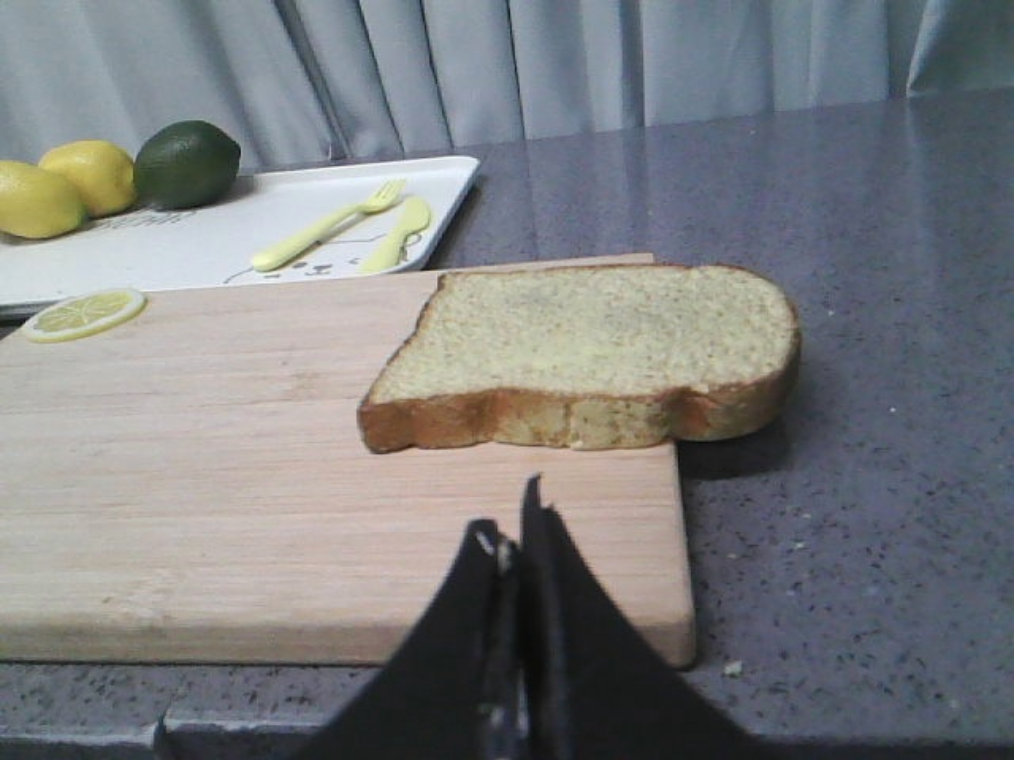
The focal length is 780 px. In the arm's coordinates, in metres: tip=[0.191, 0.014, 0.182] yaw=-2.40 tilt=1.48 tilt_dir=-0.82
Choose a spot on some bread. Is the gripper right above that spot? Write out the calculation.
Bread: at (594, 357)
Spot straight below the gripper: below the picture
Offset right in the picture ≈ 0.022 m
Offset up in the picture ≈ 0.152 m
Picture right, in the arm's axes = (cos(yaw), sin(yaw)) = (cos(-2.40), sin(-2.40)) = (-0.737, -0.675)
Picture up, in the arm's axes = (-sin(yaw), cos(yaw)) = (0.675, -0.737)
Move = offset right * picture right + offset up * picture up = 0.022 * (-0.737, -0.675) + 0.152 * (0.675, -0.737) = (0.086, -0.127) m
New position = tip + move = (0.191, 0.014) + (0.086, -0.127) = (0.277, -0.113) m
Length of the move = sqrt(0.086^2 + (-0.127)^2) = 0.153 m
Lined up (within 0.02 m)? 0.153 >= 0.02, so no
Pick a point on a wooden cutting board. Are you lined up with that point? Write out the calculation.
Wooden cutting board: at (208, 477)
Spot straight below the gripper: below the picture
Offset right in the picture ≈ -0.110 m
Offset up in the picture ≈ 0.127 m
Picture right, in the arm's axes = (cos(yaw), sin(yaw)) = (cos(-2.40), sin(-2.40)) = (-0.737, -0.675)
Picture up, in the arm's axes = (-sin(yaw), cos(yaw)) = (0.675, -0.737)
Move = offset right * picture right + offset up * picture up = -0.110 * (-0.737, -0.675) + 0.127 * (0.675, -0.737) = (0.167, -0.019) m
New position = tip + move = (0.191, 0.014) + (0.167, -0.019) = (0.358, -0.005) m
Length of the move = sqrt(0.167^2 + (-0.019)^2) = 0.168 m
Lined up (within 0.02 m)? 0.168 >= 0.02, so no
